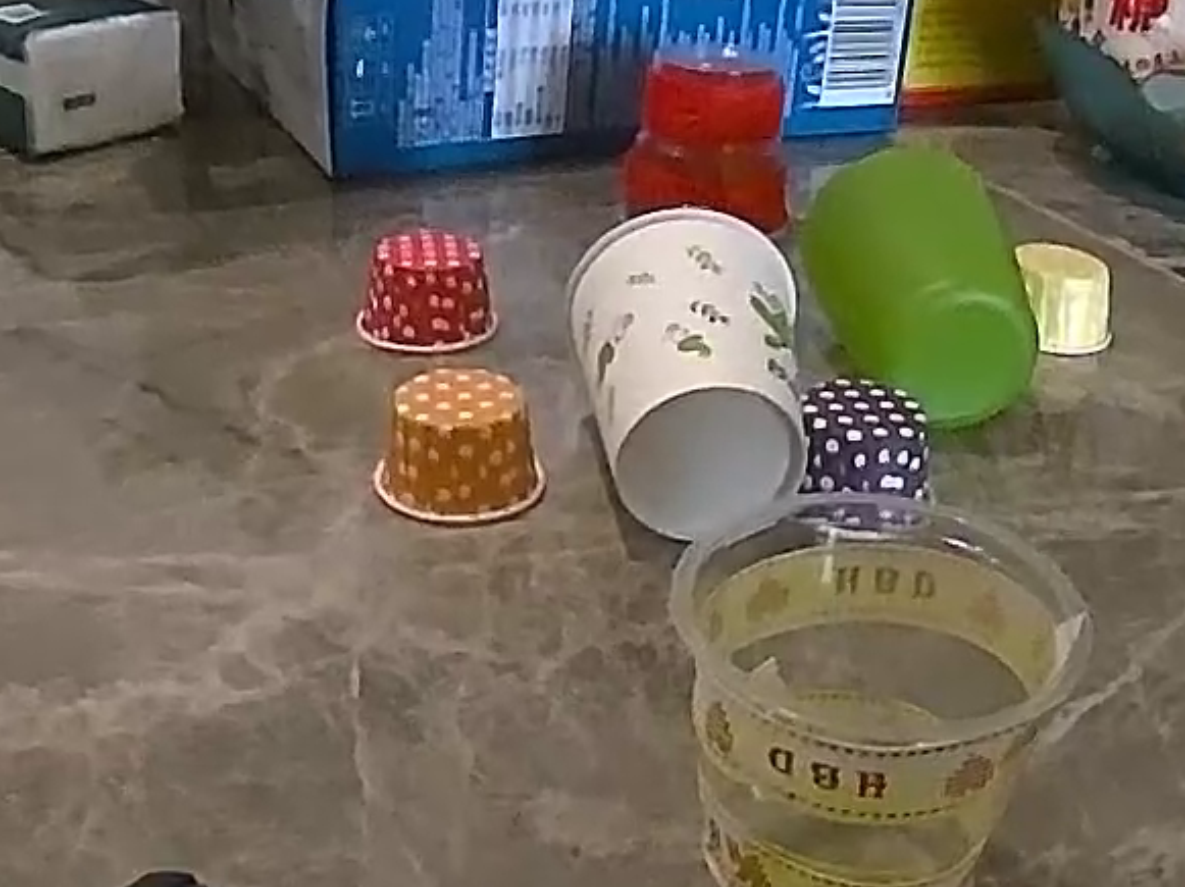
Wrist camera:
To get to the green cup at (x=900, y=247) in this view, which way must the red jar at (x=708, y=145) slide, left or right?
right
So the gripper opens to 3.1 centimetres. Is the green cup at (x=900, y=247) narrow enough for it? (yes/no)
No.
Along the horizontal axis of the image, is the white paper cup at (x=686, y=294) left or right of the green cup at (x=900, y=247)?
left
